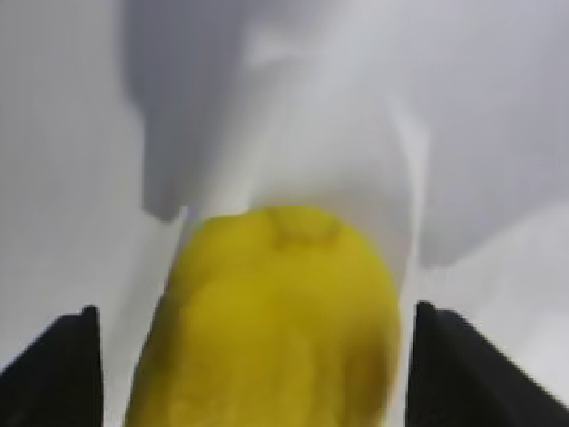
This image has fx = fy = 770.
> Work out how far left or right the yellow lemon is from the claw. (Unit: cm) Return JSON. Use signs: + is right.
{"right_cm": 0.3}
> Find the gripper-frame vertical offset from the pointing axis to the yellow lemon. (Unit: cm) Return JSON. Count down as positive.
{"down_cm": -0.3}
